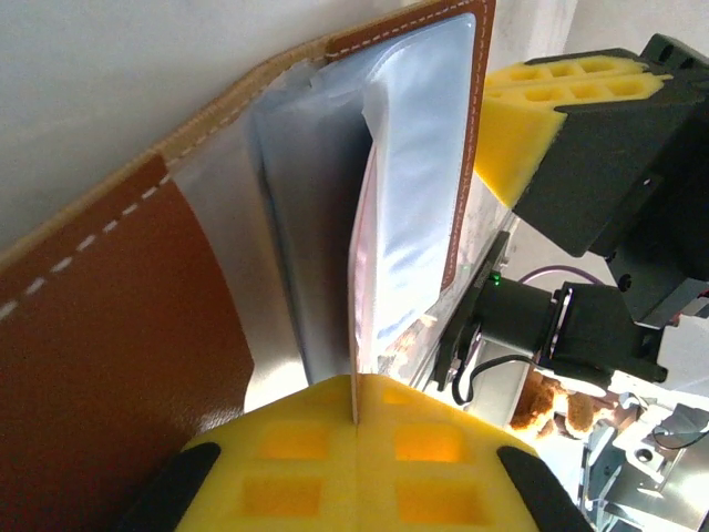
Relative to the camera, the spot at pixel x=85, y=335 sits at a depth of 5.3cm.
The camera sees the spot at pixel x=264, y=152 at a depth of 7.6cm.
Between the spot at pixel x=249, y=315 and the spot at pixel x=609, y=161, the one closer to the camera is the spot at pixel x=249, y=315.
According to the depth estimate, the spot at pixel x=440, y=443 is 7.0cm from the camera.
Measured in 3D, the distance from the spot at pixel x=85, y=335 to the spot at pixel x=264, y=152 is 4.0cm.
